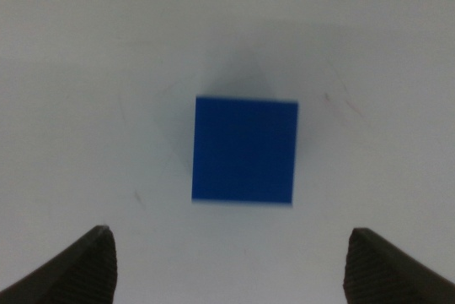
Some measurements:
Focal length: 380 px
<question>Gripper needs to go left or right to reach the blue cube?</question>
<answer>right</answer>
<question>Tell me the distance between the camera and the blue cube.</question>
<answer>around 19 centimetres</answer>
